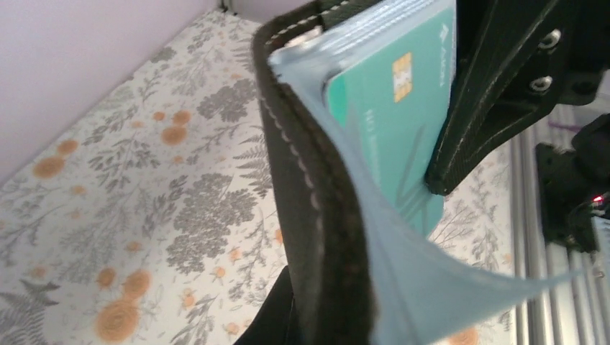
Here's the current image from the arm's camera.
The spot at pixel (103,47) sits 0.519 m from the camera.
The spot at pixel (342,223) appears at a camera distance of 0.060 m.
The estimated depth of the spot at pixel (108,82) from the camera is 0.556 m.
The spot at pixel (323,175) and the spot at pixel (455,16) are 0.067 m apart.
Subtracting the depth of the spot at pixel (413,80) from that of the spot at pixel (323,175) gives -0.025 m.
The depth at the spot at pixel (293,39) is 0.069 m.
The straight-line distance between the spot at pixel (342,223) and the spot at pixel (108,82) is 0.638 m.
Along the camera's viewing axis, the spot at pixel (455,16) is 0.089 m out.
